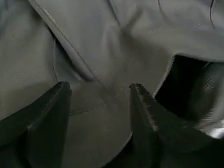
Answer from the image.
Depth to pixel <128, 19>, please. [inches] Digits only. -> 8.9
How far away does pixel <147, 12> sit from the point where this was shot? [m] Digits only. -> 0.227
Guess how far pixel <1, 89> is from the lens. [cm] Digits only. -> 18.6
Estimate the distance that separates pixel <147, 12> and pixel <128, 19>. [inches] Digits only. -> 0.7
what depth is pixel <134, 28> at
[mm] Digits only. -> 223
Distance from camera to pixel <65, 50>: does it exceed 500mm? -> No.
